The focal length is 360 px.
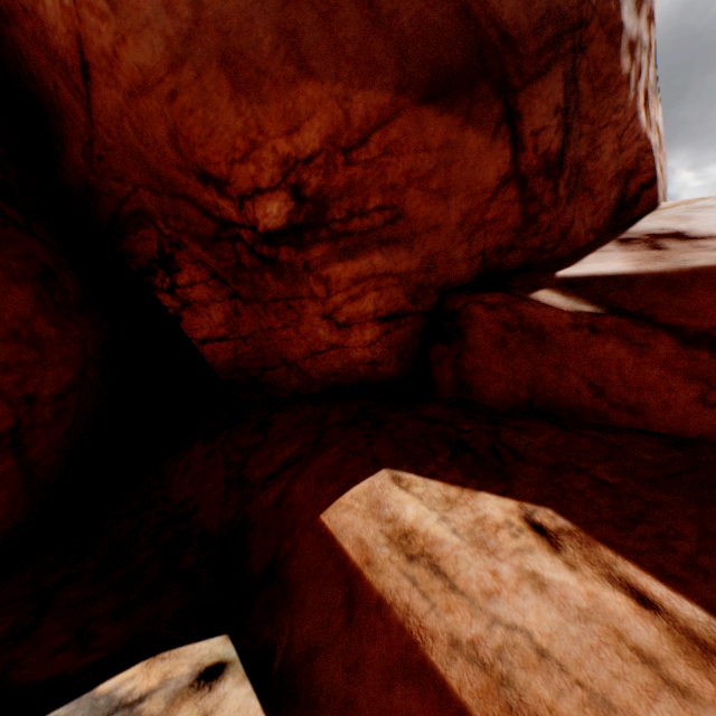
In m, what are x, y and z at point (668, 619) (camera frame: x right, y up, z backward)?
(2.38, -2.01, -2.75)

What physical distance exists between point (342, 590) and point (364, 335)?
11.6ft

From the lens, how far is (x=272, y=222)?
4.91 meters

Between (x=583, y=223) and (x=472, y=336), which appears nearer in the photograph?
(x=472, y=336)

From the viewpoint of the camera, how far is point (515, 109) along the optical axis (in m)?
4.79

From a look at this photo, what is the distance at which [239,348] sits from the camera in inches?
264

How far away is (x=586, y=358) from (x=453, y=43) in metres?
4.27

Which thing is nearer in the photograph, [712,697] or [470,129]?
[712,697]

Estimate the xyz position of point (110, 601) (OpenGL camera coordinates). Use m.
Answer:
(-2.64, -2.59, -3.81)

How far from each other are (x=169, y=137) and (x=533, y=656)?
21.7 ft

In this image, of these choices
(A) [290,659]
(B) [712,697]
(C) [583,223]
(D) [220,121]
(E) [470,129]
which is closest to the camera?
(B) [712,697]

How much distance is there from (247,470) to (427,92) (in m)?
5.71

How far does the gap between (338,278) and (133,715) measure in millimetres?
4912

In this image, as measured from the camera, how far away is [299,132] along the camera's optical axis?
4.33 m

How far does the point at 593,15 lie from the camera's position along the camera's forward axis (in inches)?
184

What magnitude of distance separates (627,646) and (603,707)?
0.46 m

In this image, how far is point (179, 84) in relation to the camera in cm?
412

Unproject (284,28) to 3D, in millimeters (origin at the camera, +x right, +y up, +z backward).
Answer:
(-836, 3757, -4082)

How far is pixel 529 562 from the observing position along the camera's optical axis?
10.6 ft

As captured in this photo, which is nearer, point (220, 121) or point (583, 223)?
point (220, 121)

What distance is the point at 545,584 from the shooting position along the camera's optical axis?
10.1 feet

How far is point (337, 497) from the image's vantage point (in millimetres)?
4148

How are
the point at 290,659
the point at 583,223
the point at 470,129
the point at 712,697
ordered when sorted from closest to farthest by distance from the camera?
the point at 712,697 < the point at 290,659 < the point at 470,129 < the point at 583,223
